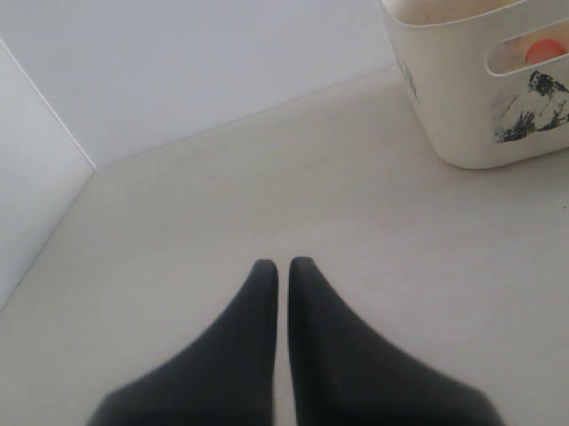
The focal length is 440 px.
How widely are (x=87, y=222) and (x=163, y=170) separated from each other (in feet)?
0.423

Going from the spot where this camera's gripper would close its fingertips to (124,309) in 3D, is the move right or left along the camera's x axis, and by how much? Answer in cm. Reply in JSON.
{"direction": "left", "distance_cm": 16.0}

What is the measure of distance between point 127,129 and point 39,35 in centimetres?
18.1

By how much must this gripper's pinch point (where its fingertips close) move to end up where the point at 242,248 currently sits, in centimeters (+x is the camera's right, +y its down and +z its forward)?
(-4.3, 2.5, 32.9)

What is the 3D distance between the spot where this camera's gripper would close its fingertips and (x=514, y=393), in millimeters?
207

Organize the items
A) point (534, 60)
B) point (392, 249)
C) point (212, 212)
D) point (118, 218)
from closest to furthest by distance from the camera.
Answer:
1. point (392, 249)
2. point (534, 60)
3. point (212, 212)
4. point (118, 218)

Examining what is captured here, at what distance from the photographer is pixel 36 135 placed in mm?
674

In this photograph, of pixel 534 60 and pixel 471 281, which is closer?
pixel 471 281

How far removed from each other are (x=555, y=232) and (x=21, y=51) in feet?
2.381

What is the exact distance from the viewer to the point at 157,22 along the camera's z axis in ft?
2.052

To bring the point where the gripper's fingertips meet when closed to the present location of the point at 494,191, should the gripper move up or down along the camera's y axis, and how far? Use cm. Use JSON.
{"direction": "up", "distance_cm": 3.4}

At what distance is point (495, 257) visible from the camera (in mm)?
328

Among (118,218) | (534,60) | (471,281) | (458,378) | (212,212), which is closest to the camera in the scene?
(458,378)

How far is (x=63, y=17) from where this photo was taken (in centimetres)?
63.2

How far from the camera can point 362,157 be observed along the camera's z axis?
491 millimetres

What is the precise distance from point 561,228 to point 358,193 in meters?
0.178

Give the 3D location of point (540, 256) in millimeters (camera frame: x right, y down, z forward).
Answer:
(183, 45, 313)

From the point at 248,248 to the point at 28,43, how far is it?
490mm

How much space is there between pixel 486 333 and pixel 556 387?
0.048m

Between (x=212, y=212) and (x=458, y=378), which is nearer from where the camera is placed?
(x=458, y=378)

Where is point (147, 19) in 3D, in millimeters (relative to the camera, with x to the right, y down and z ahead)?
(-192, -246, 625)

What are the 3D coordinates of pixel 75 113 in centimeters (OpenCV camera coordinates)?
(-34.2, -13.2, 72.6)

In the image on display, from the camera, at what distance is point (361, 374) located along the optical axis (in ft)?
0.206

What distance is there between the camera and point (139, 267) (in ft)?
1.603

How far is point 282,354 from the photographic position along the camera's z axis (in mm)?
336

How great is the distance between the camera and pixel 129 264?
502 millimetres

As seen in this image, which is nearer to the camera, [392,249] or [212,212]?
[392,249]
